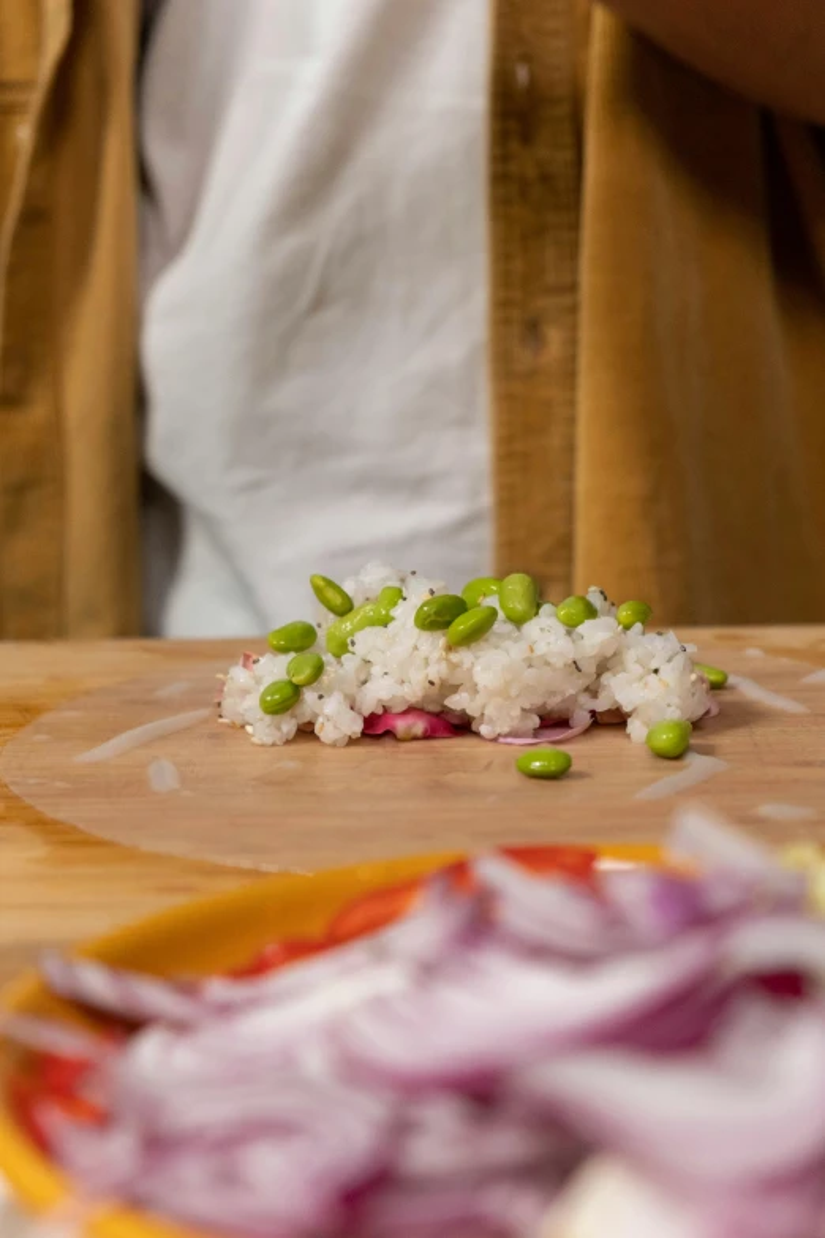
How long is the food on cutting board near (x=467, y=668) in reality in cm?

12.6 centimetres

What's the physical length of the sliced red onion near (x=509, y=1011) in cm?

5.7 centimetres

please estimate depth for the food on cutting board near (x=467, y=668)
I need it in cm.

55.1 centimetres

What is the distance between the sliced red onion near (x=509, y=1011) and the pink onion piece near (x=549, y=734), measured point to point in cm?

23.6 centimetres

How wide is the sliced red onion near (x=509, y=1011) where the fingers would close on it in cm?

1.8 centimetres

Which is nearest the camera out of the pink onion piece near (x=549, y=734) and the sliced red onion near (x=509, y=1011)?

The sliced red onion

